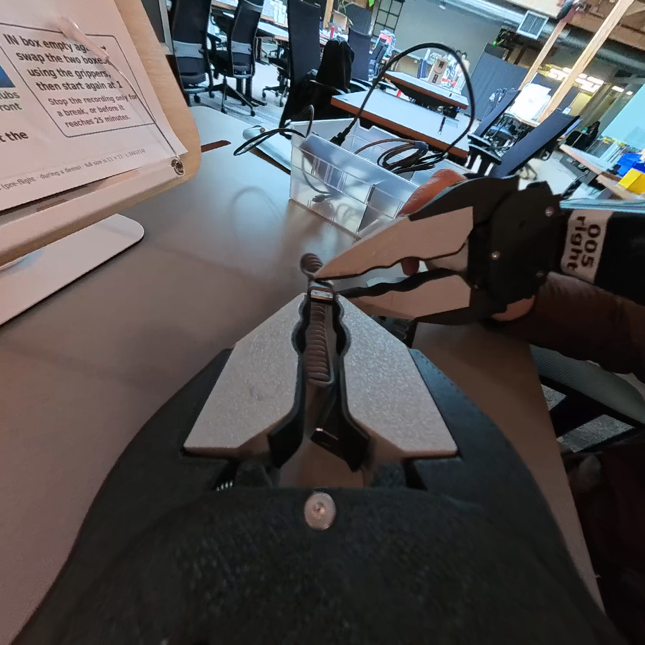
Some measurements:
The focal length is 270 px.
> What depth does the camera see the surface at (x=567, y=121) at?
Roughly 1.499 metres.
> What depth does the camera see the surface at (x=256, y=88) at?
Roughly 4.120 metres.
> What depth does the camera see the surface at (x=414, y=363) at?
Roughly 0.089 metres.
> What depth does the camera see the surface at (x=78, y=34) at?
Roughly 0.173 metres.
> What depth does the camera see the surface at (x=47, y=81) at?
Roughly 0.165 metres.
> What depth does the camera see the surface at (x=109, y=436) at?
Roughly 0.169 metres.
